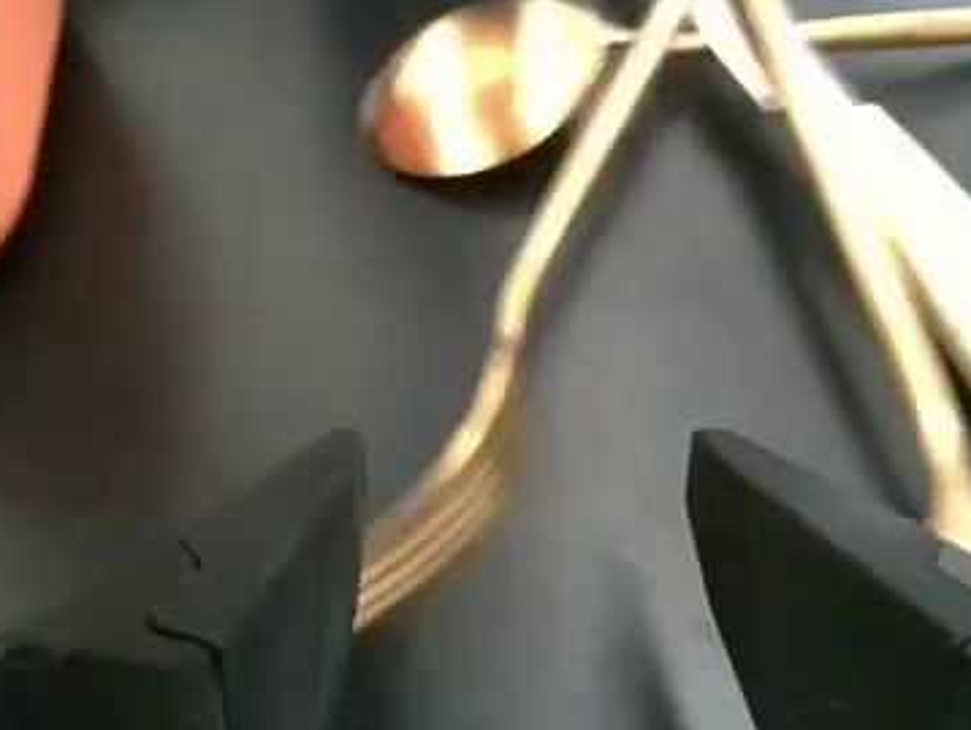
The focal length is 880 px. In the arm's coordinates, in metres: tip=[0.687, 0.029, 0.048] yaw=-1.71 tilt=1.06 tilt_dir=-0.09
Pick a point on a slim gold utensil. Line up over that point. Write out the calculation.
Slim gold utensil: pixel (443, 514)
Where the gripper would land: (537, 551)
Error right in the picture ≈ -0.014 m
Error up in the picture ≈ 0.006 m
Picture right, in the arm's axes = (cos(yaw), sin(yaw)) = (cos(-1.71), sin(-1.71)) = (-0.139, -0.990)
Picture up, in the arm's axes = (-sin(yaw), cos(yaw)) = (0.990, -0.139)
Move = error right · picture right + error up · picture up = -0.014 · (-0.139, -0.990) + 0.006 · (0.990, -0.139) = (0.008, 0.013) m
Target = tip + move = (0.687, 0.029) + (0.008, 0.013) = (0.695, 0.042) m
Distance to move = √(0.008² + 0.013²) = 0.015 m
Lined up before moving (within 0.02 m)? 0.015 < 0.02, so yes
